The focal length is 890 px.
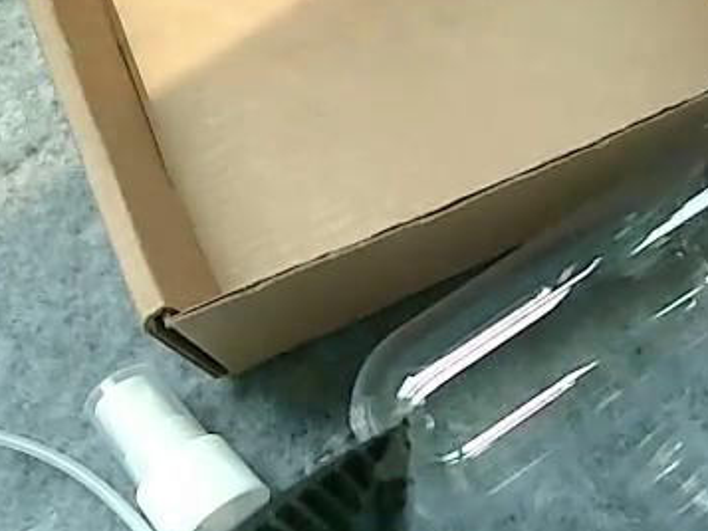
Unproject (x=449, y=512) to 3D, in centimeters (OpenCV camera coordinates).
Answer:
(2.0, 5.3, 18.8)

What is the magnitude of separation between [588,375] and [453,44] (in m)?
0.091

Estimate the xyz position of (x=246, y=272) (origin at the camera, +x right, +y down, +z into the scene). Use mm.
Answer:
(-25, 2, 217)

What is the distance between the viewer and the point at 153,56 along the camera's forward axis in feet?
0.802

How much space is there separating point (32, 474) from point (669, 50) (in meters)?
0.180

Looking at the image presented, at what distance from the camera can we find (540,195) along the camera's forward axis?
179 mm

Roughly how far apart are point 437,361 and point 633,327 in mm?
45

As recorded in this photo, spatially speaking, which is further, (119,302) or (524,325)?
(119,302)

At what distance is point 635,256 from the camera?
0.655 ft

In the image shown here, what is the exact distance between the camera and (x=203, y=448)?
18.7 cm

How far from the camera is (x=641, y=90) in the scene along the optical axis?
8.34 inches

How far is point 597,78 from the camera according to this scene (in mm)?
215

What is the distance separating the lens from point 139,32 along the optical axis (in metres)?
0.248

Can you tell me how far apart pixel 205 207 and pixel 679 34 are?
0.123 m

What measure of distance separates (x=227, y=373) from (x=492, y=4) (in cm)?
11.3

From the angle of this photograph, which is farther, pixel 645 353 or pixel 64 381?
pixel 64 381

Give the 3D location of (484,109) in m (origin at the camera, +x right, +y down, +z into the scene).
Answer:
(0.032, -0.038, 0.219)

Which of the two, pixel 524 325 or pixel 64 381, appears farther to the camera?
pixel 64 381

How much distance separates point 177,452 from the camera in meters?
0.187

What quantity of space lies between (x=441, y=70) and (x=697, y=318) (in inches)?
3.44

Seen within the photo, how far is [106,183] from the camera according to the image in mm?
185
